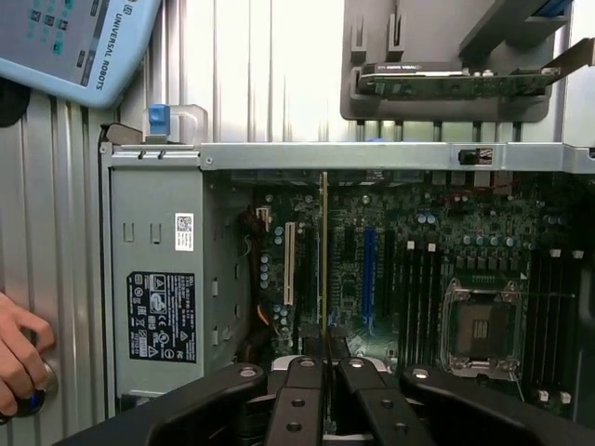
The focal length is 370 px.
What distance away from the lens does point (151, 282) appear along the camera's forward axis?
254 mm

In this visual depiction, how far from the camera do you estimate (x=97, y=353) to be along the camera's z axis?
1.461 feet

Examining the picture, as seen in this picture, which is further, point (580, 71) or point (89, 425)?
point (89, 425)

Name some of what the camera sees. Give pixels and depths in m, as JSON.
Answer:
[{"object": "teach pendant", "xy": [65, 37], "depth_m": 0.385}]

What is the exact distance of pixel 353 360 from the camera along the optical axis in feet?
0.374

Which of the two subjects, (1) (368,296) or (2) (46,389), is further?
(2) (46,389)

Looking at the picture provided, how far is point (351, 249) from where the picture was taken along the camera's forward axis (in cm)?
37.9

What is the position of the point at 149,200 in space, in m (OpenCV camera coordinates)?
(-0.100, -0.019, 0.248)

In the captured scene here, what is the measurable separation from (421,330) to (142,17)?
42.9 centimetres

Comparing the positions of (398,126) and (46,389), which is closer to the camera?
(398,126)

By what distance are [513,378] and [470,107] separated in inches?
10.85

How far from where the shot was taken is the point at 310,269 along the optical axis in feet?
1.252

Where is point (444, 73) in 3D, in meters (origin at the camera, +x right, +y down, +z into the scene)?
(0.123, -0.127, 0.301)

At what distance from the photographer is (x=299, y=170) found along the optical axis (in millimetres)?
260

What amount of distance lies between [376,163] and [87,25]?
35.4cm

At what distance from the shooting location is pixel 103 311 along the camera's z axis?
441 mm

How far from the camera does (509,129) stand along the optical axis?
0.374 meters

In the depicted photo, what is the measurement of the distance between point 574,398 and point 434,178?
261 millimetres
